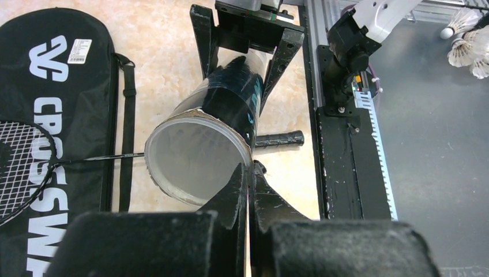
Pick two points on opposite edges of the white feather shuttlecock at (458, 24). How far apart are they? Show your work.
Real size ≈ 5.5 cm
Edge pixels: (451, 17), (465, 31)
Size in pixels = √((465 - 451)² + (31 - 17)²) = 20 px
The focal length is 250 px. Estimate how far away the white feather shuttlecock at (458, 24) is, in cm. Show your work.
Distance = focal length · real size / size in pixels = 250 · 5.5 / 20 = 68.8 cm
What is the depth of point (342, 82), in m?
0.522
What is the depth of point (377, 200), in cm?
44.9
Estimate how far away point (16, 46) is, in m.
0.488
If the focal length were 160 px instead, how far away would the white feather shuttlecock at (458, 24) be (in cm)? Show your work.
Distance = focal length · real size / size in pixels = 160 · 5.5 / 20 = 44.0 cm
